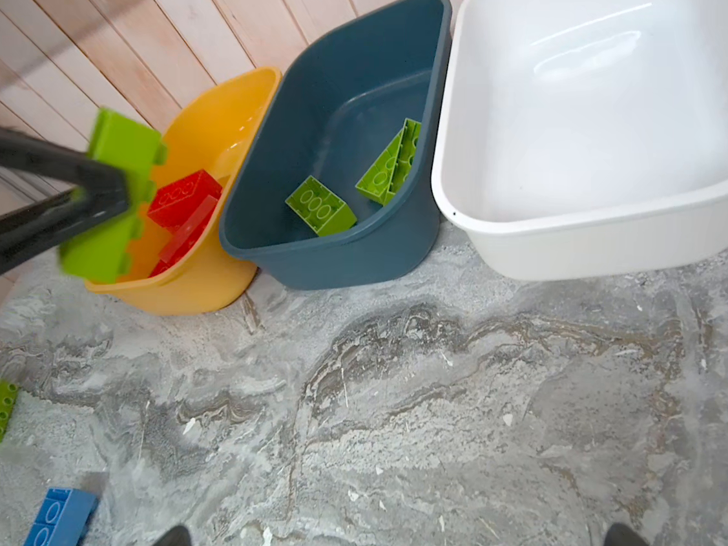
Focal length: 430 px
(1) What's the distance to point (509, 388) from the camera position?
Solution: 229 mm.
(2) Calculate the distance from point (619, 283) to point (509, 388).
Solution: 82 mm.
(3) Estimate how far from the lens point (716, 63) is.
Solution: 258 mm.
